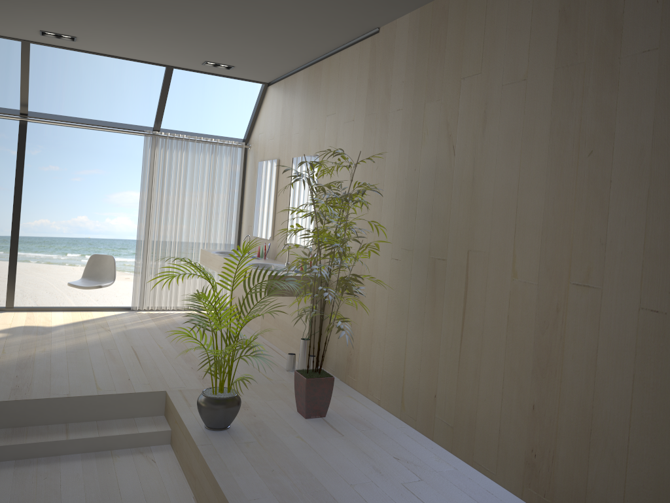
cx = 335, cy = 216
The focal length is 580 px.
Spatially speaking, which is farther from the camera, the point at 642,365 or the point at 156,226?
the point at 156,226

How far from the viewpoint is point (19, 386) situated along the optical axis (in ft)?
12.7

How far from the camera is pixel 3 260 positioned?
15103mm

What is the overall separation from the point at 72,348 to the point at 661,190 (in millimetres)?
4584

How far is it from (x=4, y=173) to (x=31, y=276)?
2.78 m

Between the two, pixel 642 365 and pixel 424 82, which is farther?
pixel 424 82

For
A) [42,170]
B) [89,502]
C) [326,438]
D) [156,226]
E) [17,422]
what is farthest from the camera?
[42,170]

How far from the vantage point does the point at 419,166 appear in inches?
150

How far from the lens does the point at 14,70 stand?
49.3 ft

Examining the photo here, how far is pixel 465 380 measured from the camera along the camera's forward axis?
3.25 m

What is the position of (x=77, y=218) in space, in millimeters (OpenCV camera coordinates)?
(-7058, 47, 15877)

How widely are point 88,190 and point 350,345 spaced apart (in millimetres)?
13478

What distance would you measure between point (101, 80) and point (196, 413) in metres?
14.4

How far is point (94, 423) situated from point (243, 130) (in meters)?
13.9

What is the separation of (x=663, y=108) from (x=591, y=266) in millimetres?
716

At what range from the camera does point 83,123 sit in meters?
6.44

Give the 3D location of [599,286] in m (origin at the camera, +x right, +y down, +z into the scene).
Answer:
(1.15, 0.30, 2.51)

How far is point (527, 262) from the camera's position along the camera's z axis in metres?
2.90

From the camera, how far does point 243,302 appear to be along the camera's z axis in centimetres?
356

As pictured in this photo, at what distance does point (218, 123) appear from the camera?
16885 mm

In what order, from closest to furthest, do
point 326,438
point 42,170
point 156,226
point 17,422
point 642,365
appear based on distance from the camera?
point 642,365 → point 326,438 → point 17,422 → point 156,226 → point 42,170

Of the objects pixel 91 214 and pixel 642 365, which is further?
pixel 91 214

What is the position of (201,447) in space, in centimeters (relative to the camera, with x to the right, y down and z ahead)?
(-72, 125, 313)
